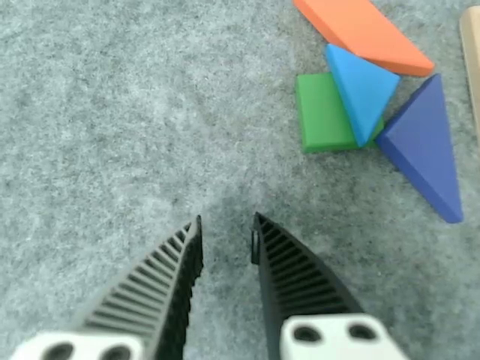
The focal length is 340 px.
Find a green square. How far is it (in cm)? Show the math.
Location: (321, 113)
Endpoints: (321, 74), (331, 150)
Apparent span = √((331 − 321)² + (150 − 74)²) = 77 px
Physical span ≈ 3.4 cm
Distance = focal length × physical span ÷ apparent span = 340 × 3.4 ÷ 77 = 15.0 cm
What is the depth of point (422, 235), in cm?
13.9
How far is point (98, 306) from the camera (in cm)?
8.6
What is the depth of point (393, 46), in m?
0.14
